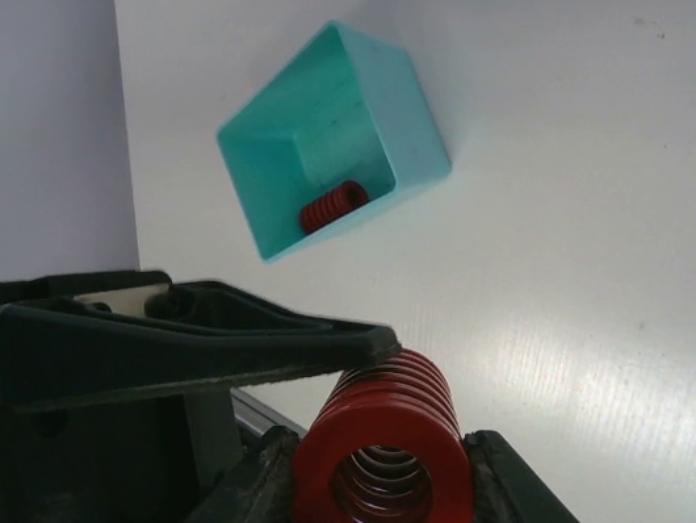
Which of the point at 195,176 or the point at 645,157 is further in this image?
the point at 195,176

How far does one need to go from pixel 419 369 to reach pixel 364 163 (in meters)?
0.293

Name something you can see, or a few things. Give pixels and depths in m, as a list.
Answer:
- teal bin (342,120): 0.391 m
- worktop (577,225): 0.294 m
- large spring (382,494): 0.094 m

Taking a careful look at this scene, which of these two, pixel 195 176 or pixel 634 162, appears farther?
pixel 195 176

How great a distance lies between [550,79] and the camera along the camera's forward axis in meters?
0.289

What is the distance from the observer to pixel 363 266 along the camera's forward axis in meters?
0.407

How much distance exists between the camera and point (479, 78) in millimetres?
316

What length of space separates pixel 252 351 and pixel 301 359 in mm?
10

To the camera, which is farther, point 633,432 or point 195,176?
point 195,176

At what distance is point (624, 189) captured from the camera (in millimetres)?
274

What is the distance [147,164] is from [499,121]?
1.380 feet

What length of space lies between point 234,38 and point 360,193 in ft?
0.631

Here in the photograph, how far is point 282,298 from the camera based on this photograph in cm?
48.0

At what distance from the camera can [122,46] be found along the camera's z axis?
574 mm

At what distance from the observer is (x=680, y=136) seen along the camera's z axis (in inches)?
9.93

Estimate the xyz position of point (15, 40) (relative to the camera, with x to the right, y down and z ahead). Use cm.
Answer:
(-34.6, -23.0, 55.2)

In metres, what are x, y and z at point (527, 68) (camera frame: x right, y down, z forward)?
(0.104, -0.112, 0.297)

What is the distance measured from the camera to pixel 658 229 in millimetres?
266
